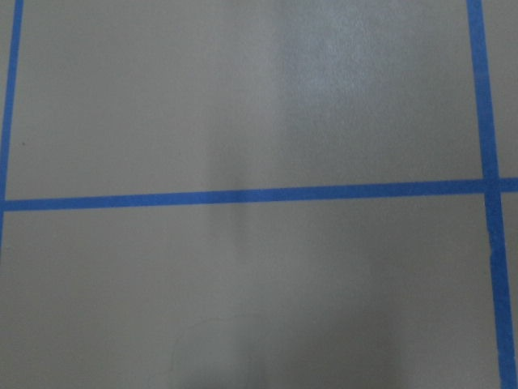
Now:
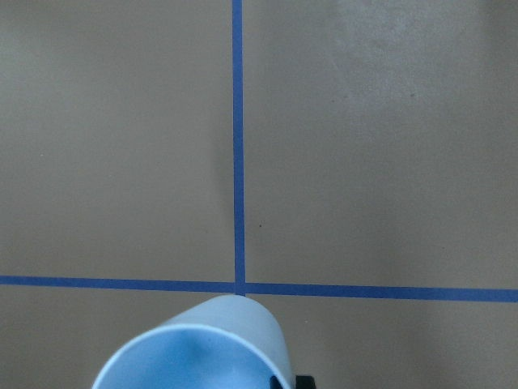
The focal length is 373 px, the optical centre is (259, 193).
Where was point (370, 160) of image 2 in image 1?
[123, 72]
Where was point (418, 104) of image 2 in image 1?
[167, 18]
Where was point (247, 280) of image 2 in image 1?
[7, 198]
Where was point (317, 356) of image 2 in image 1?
[63, 271]
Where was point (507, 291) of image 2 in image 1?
[233, 192]
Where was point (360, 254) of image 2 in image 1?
[108, 164]
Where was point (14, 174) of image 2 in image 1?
out of view
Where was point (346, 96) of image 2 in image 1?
[107, 13]
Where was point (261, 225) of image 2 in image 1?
[24, 141]
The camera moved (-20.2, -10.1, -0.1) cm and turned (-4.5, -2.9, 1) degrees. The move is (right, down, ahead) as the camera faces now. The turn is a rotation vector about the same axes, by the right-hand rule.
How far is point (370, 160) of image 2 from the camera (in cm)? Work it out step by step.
In image 1: (123, 72)
Lens distortion: small
Without the rotation = (123, 72) rotated by (4.5, 2.9, -1) degrees = (138, 43)
Disparity in x = 138 − 370 = -232 px
Pixels from centre = 138 − 259 = -121 px
Depth = (focal length × move right − pixels from centre × move ahead) ÷ disparity = (373 × (-20.2) − (-121) × (-0.1)) ÷ (-232) = (-7534.6 − 12.1) ÷ (-232) = -7546.7 ÷ (-232) = 32.5 cm
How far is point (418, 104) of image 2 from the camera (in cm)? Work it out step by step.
In image 1: (167, 18)
Lens distortion: small
Without the rotation = (167, 18) rotated by (4.5, 2.9, -1) degrees = (180, -15)
Disparity in x = 180 − 418 = -238 px
Pixels from centre = 180 − 259 = -79 px
Depth = (focal length × move right − pixels from centre × move ahead) ÷ disparity = (373 × (-20.2) − (-79) × (-0.1)) ÷ (-238) = (-7534.6 − 7.9) ÷ (-238) = -7542.5 ÷ (-238) = 31.7 cm
